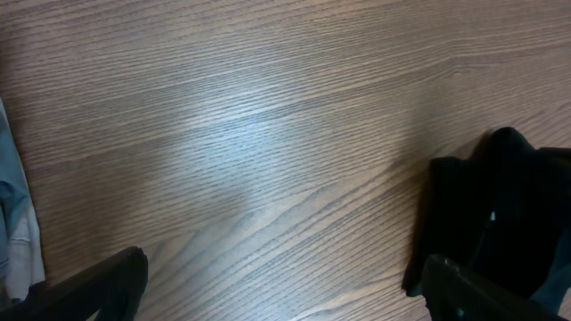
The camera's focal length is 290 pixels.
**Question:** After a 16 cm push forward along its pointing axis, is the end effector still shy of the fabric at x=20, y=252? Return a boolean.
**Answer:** false

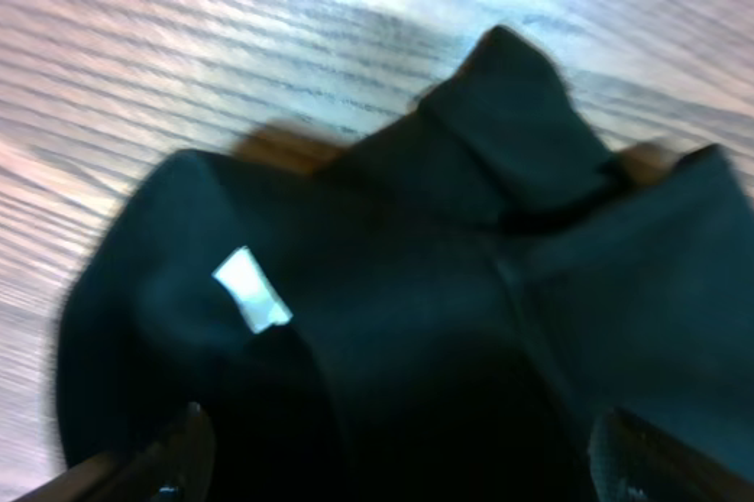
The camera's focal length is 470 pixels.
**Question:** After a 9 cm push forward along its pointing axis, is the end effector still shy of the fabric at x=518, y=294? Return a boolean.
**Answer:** false

